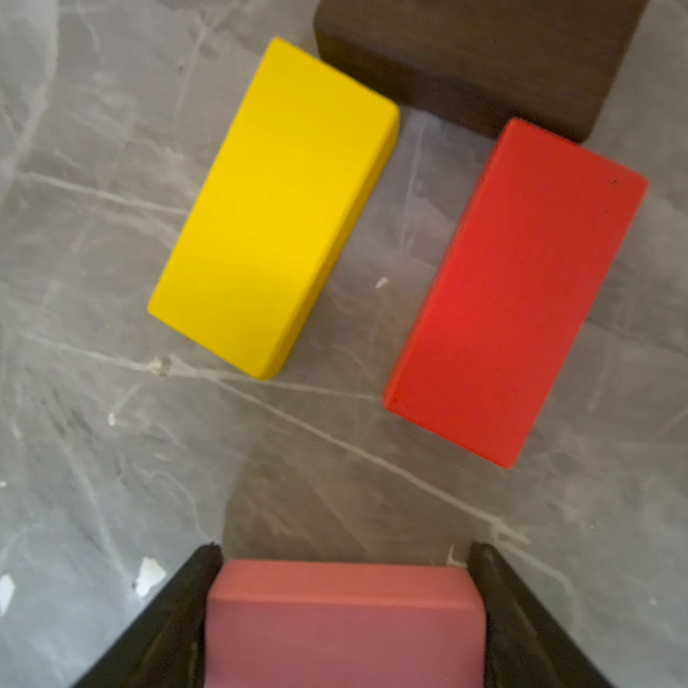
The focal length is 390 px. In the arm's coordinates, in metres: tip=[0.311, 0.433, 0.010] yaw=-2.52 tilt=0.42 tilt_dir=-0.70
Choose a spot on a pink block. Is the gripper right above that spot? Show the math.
Pink block: at (343, 626)
Where the gripper would land: (338, 566)
Offset right in the picture ≈ 0.004 m
Offset up in the picture ≈ 0.003 m
Picture right, in the arm's axes = (cos(yaw), sin(yaw)) = (cos(-2.52), sin(-2.52)) = (-0.813, -0.582)
Picture up, in the arm's axes = (-sin(yaw), cos(yaw)) = (0.582, -0.813)
Move = offset right × picture right + offset up × picture up = 0.004 × (-0.813, -0.582) + 0.003 × (0.582, -0.813) = (-0.002, -0.005) m
Goal = tip + move = (0.311, 0.433) + (-0.002, -0.005) = (0.309, 0.428) m
Length of the move = √((-0.002)² + (-0.005)²) = 0.005 m
Lined up (within 0.02 m)? 0.005 < 0.02, so yes
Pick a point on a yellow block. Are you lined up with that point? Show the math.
Yellow block: at (274, 207)
Where the gripper would land: (338, 566)
Offset right in the picture ≈ -0.010 m
Offset up in the picture ≈ 0.076 m
Picture right, in the arm's axes = (cos(yaw), sin(yaw)) = (cos(-2.52), sin(-2.52)) = (-0.813, -0.582)
Picture up, in the arm's axes = (-sin(yaw), cos(yaw)) = (0.582, -0.813)
Move = offset right × picture right + offset up × picture up = -0.010 × (-0.813, -0.582) + 0.076 × (0.582, -0.813) = (0.052, -0.056) m
Goal = tip + move = (0.311, 0.433) + (0.052, -0.056) = (0.363, 0.377) m
Length of the move = √(0.052² + (-0.056)²) = 0.076 m
Lined up (within 0.02 m)? 0.076 ≥ 0.02, so no
